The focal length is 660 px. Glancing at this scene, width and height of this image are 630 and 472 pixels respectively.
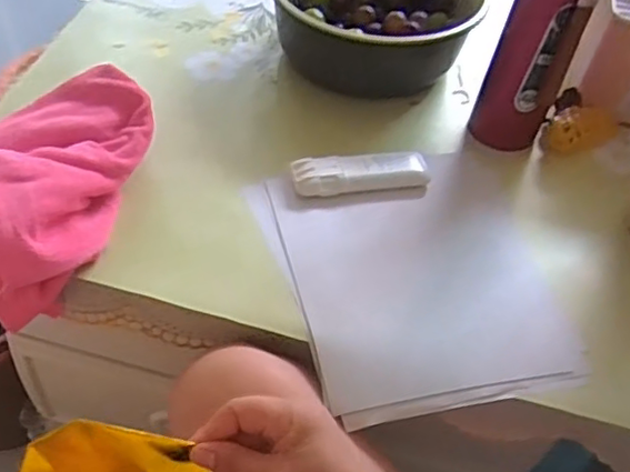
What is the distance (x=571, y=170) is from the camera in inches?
26.95

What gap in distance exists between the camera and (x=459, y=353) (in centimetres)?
50.1

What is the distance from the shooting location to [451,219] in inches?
24.20

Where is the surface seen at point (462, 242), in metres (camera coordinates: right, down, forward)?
(0.126, 0.011, 0.593)

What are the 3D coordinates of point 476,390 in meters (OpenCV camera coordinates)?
(0.119, 0.118, 0.488)

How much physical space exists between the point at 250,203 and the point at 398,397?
0.226m

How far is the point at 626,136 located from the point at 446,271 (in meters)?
0.301

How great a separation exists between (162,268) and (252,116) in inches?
8.93

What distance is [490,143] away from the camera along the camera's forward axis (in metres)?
0.701

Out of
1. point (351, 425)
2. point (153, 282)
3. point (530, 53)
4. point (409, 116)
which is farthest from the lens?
point (409, 116)

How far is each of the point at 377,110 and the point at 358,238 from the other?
191 mm

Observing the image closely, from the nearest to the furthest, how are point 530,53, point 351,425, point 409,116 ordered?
point 351,425, point 530,53, point 409,116

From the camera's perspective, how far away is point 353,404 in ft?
1.568

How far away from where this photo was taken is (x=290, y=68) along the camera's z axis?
0.761 metres

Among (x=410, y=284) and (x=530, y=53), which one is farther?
(x=530, y=53)

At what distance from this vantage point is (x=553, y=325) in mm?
541

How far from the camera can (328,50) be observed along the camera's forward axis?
0.729 metres

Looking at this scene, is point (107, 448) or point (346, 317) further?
point (346, 317)

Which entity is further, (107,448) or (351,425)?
(351,425)

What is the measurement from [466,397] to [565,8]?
0.332m

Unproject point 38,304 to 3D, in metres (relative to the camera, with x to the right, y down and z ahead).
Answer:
(-0.222, 0.056, 0.507)

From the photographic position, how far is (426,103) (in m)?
0.752

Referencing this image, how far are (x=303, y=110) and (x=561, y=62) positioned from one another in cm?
24.3
